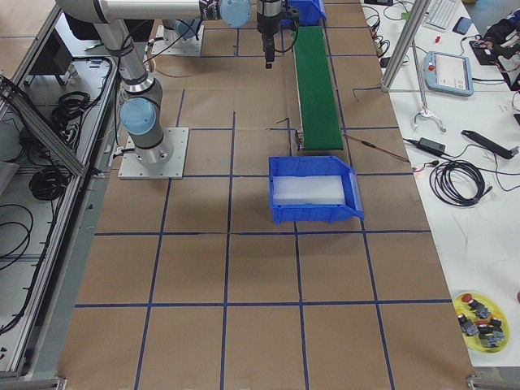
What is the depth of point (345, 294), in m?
0.955
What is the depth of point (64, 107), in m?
2.230
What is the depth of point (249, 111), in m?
1.346
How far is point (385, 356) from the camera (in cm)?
86.9
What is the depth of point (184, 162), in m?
1.207
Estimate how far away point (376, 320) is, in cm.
91.6
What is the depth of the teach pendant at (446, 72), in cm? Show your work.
Edge pixels: (423, 68), (470, 77)
Physical span ≈ 23.0 cm
Span in the image = √((470 − 423)² + (77 − 68)²) = 48 px
Focal length ≈ 300 px
Distance from the camera = focal length × physical span / span in the image = 300 × 23.0 / 48 = 143.8 cm
